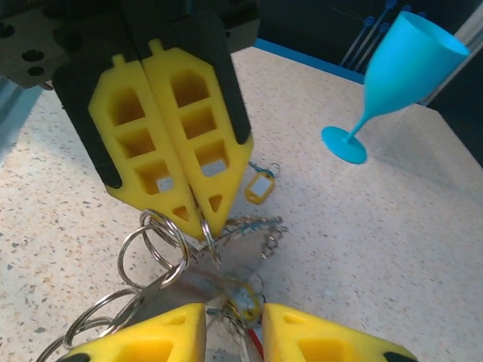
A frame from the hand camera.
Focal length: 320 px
fingertips—the yellow tag at (262, 185) distance?
A) 122.6 centimetres
B) 25.4 centimetres
C) 55.8 centimetres
B) 25.4 centimetres
Need the vertical delta between the gripper's pointing axis and the blue goblet in tool coordinates.
A) 6.3 centimetres up
B) 6.3 centimetres down
A) 6.3 centimetres up
The blue goblet: how far in front of the fingers, along the direction the hand points?
A) 17.2 centimetres
B) 28.8 centimetres
B) 28.8 centimetres
